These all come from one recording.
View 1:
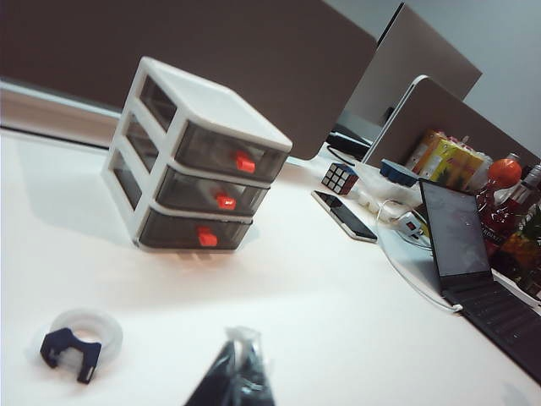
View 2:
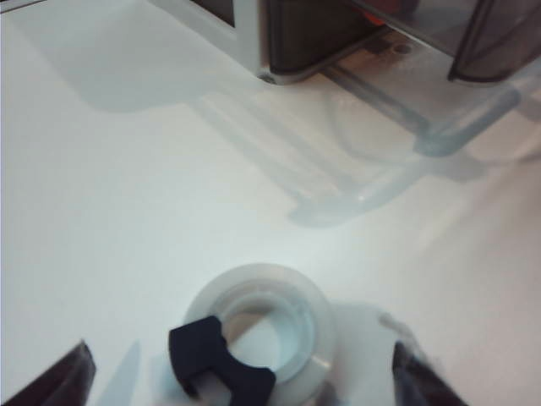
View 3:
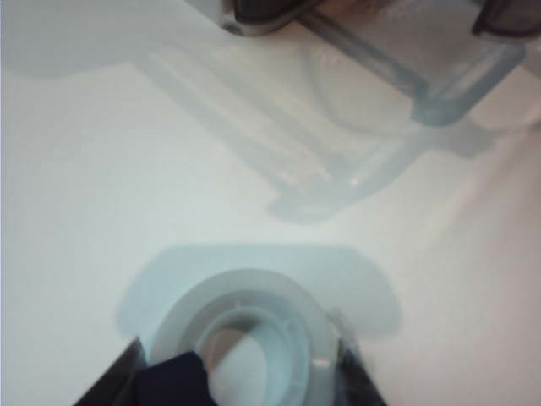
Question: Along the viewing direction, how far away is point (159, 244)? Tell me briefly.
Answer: Approximately 12.7 centimetres.

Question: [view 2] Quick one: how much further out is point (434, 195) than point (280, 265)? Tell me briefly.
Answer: By about 2.6 centimetres.

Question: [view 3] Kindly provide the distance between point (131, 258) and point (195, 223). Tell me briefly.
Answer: Looks like 2.3 centimetres.

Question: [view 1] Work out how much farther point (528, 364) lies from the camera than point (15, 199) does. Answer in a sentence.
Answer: That's about 20.8 centimetres.

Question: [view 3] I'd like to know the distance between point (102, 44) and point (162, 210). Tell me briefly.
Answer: roughly 9.3 centimetres

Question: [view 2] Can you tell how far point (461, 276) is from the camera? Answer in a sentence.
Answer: The camera is 14.5 centimetres from point (461, 276).

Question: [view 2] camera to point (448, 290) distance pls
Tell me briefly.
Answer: 14.1 centimetres, roughly.

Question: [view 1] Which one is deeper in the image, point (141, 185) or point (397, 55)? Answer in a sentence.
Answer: Point (397, 55) is deeper.

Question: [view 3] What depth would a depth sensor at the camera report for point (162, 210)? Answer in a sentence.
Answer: It's roughly 13.3 centimetres from the lens.

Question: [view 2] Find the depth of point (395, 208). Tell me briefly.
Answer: Somewhere near 16.5 centimetres.

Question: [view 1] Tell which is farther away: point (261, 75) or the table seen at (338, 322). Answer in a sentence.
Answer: The more distant is point (261, 75).

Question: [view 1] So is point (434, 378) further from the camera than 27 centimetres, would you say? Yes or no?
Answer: Yes

